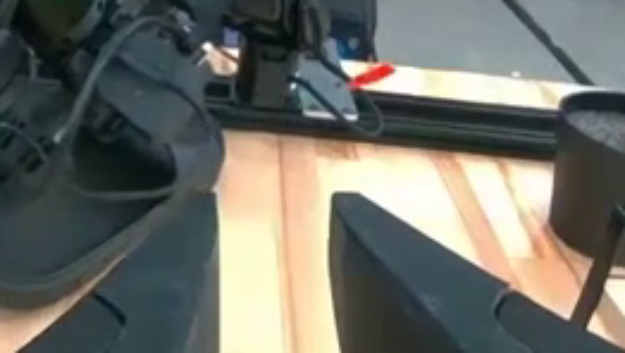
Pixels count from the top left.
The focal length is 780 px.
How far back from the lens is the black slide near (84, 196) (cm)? 53.8 centimetres.
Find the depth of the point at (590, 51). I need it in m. 3.637 metres.
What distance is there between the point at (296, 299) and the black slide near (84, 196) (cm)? 16.3 centimetres.
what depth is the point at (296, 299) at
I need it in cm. 52.7 centimetres.
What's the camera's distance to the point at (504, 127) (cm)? 76.8 centimetres.
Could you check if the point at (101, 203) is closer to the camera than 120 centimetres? Yep.
